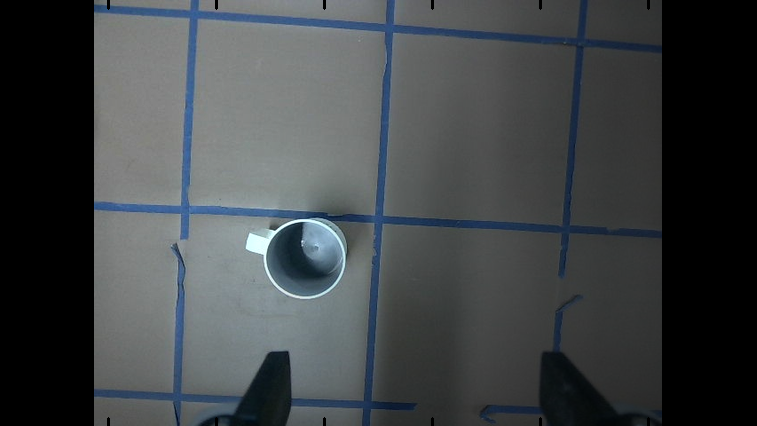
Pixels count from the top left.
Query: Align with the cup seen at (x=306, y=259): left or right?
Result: Left
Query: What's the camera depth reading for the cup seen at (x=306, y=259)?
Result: About 51.9 cm
